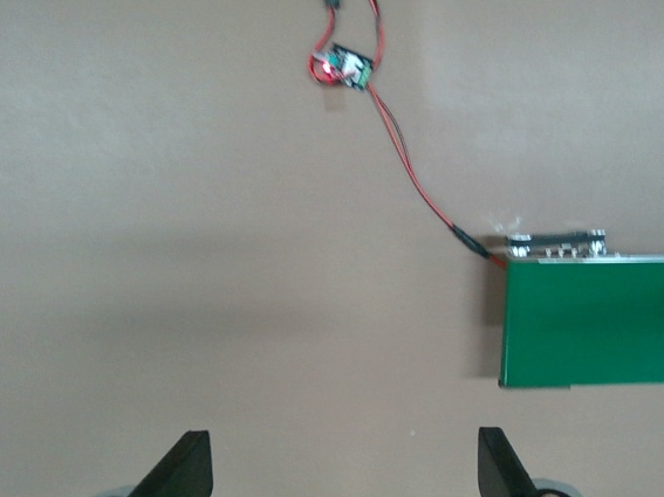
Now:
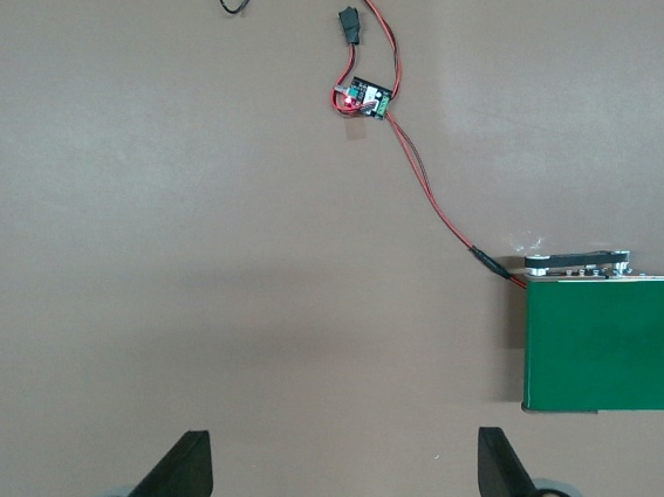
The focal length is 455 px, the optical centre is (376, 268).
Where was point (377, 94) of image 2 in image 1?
[358, 63]
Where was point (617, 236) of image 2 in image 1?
[592, 216]
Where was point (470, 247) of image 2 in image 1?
[449, 225]
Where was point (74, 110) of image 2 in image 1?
[13, 65]
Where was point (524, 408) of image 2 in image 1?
[500, 385]
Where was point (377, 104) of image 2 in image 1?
[358, 74]
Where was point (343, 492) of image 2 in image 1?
[318, 471]
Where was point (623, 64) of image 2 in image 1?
[606, 44]
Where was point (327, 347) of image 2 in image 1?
[302, 327]
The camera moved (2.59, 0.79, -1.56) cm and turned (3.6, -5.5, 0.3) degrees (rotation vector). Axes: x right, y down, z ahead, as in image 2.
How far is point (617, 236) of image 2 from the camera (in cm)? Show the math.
Same point in image 1: (592, 216)
Lens distortion: small
With the camera's turn undone = (592, 216) rotated by (-3.6, 5.5, -0.3) degrees = (647, 242)
Disparity in x = 647 - 617 = 30 px
Pixels from centre = 647 - 376 = 271 px
Depth = (focal length × move right - pixels from centre × move ahead) / disparity = (455 × 2.59 - 271 × (-1.56)) / 30 = (1178.45 - (-422.76)) / 30 = 1601.21 / 30 = 53.4 cm
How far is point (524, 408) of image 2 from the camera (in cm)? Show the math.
Same point in image 1: (500, 385)
Lens distortion: small
With the camera's turn undone = (500, 385) rotated by (-3.6, 5.5, -0.3) degrees = (552, 420)
Disparity in x = 552 - 524 = 28 px
Pixels from centre = 552 - 376 = 176 px
Depth = (focal length × move right - pixels from centre × move ahead) / disparity = (455 × 2.59 - 176 × (-1.56)) / 28 = (1178.45 - (-274.56)) / 28 = 1453.01 / 28 = 51.9 cm
